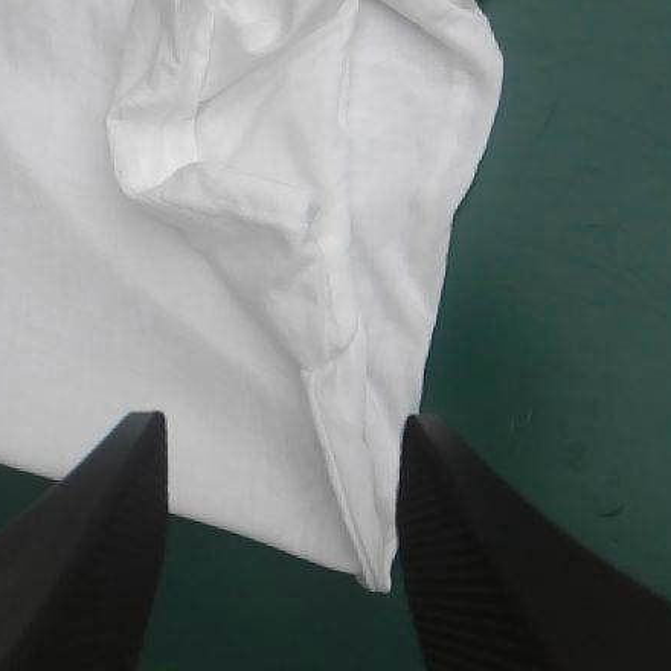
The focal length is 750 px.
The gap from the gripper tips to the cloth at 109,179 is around 21.5 cm.
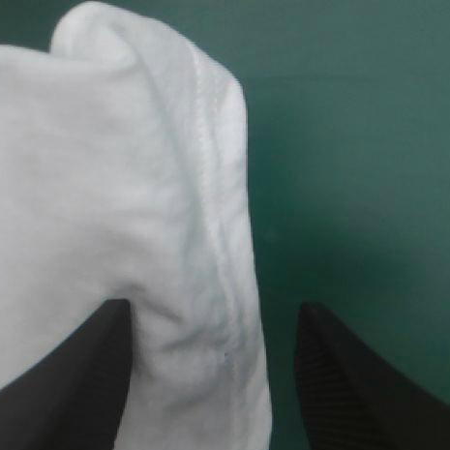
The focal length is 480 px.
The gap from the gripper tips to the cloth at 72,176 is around 5.5 cm.
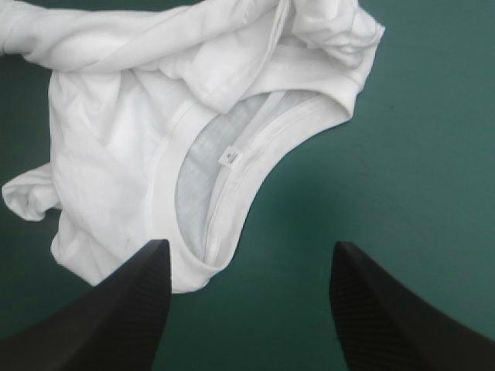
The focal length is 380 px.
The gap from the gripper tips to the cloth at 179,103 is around 19.9 cm.
